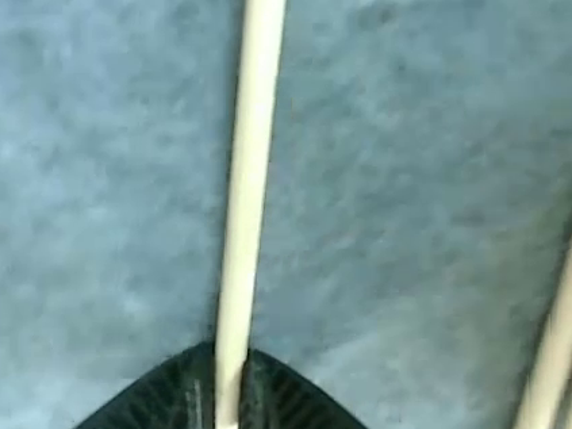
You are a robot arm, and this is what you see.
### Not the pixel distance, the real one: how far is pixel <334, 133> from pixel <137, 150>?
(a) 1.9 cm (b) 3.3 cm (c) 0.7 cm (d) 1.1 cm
(b) 3.3 cm

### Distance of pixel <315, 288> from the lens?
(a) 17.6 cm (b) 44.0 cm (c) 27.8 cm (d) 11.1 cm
(d) 11.1 cm

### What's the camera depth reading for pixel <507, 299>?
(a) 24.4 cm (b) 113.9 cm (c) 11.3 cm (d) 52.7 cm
(c) 11.3 cm

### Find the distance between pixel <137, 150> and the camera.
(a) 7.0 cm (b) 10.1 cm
(b) 10.1 cm

